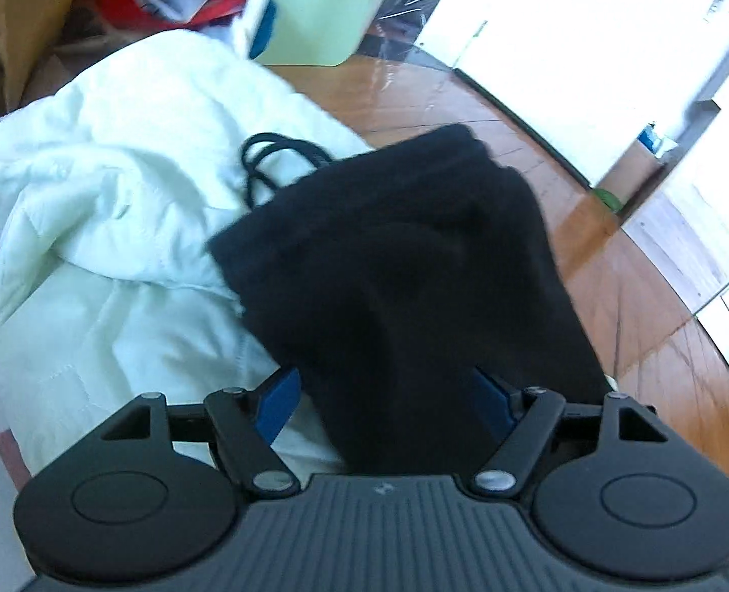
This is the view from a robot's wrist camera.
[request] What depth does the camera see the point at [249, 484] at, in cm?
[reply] 6.1 cm.
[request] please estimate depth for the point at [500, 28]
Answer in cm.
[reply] 112.7 cm.
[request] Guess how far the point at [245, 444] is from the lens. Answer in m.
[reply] 0.074 m.
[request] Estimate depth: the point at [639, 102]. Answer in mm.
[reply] 926 mm.
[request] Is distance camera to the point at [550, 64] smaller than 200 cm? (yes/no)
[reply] Yes.
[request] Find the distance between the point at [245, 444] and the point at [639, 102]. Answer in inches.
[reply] 58.2 in.
